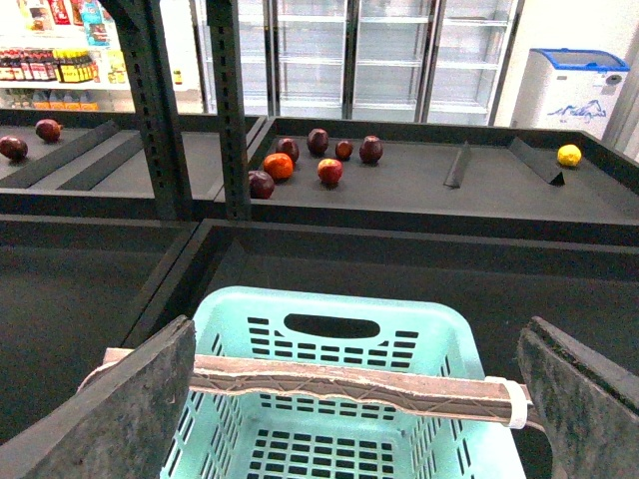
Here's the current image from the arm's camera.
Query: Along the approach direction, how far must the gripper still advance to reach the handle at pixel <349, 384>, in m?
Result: 0.069 meters
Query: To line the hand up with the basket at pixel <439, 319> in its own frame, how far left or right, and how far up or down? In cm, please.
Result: 12.0 centimeters right, 21.1 centimeters down
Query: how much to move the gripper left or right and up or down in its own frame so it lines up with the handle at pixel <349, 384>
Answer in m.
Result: 0.008 meters right, 0.102 meters down
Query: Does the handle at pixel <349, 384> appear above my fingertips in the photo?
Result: no
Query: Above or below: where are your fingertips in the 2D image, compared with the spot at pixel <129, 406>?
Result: above
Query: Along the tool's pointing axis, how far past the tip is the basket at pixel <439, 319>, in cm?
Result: 24.7 centimeters
